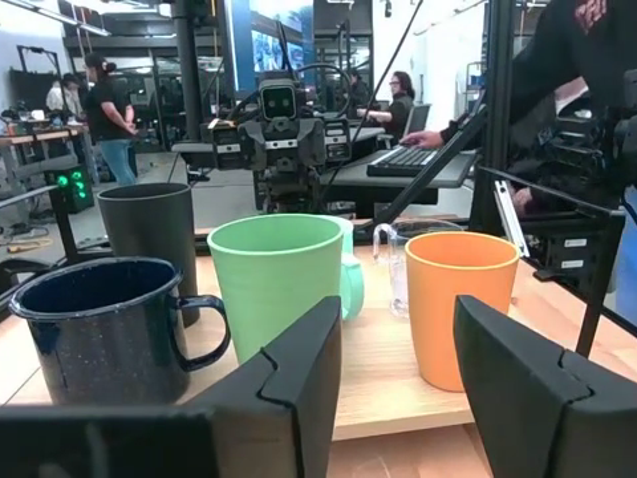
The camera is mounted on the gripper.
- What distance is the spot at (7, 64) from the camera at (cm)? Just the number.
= 444
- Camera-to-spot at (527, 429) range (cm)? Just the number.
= 7
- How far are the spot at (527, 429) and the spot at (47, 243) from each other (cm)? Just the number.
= 413
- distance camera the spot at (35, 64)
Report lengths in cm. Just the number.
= 464
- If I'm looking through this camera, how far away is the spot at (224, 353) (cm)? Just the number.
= 37
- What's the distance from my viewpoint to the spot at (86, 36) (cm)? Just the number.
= 455
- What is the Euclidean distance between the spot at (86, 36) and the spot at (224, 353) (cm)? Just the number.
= 520
